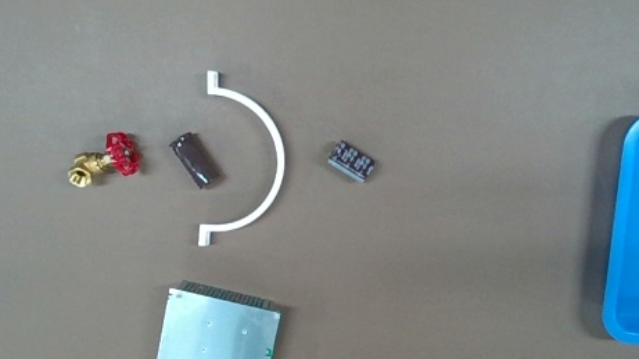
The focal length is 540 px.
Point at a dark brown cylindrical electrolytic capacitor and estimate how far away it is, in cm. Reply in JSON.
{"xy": [190, 151], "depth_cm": 60.5}
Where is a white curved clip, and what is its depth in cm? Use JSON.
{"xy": [205, 229], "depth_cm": 61.8}
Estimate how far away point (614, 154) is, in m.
0.61
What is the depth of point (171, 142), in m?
0.62
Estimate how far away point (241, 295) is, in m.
0.64
